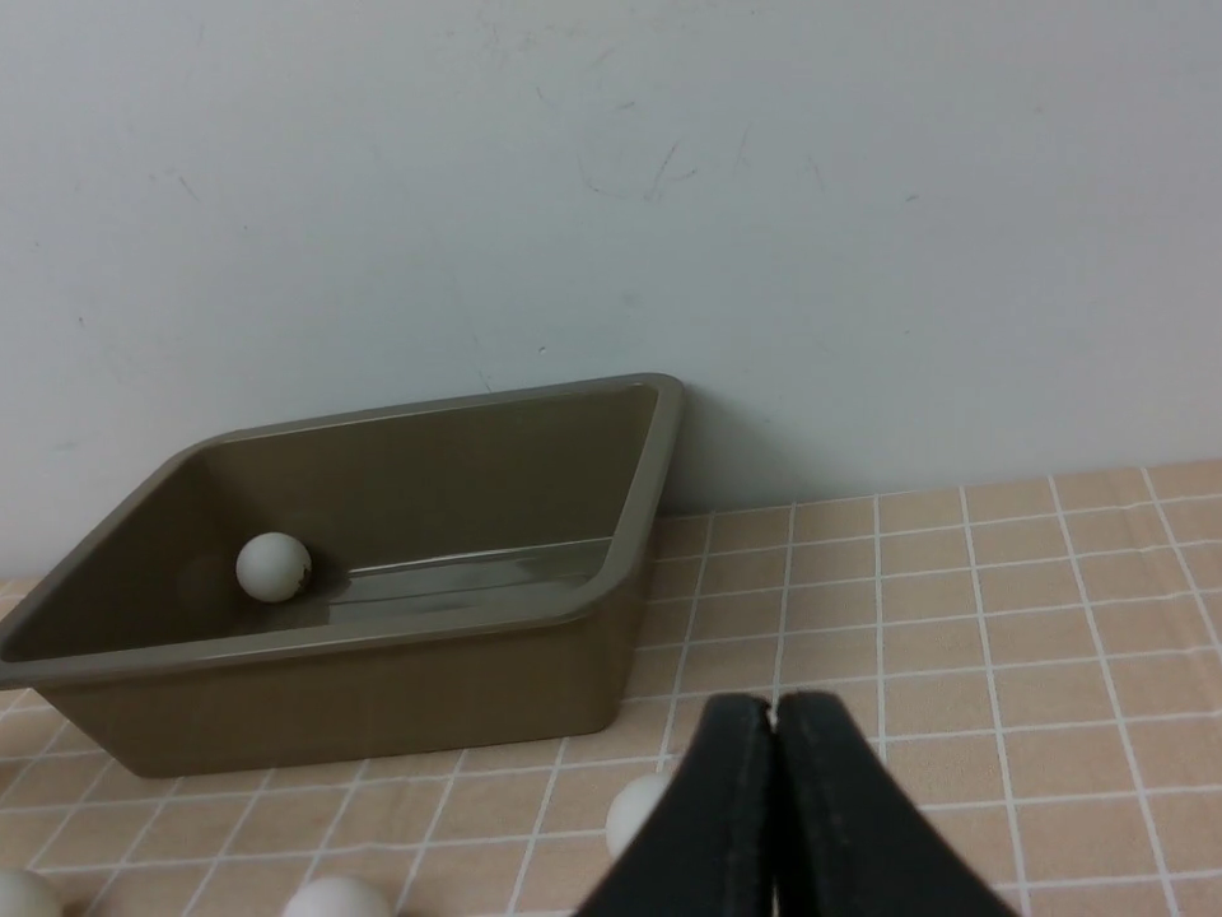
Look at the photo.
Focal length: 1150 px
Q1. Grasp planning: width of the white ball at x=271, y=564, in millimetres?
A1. 39

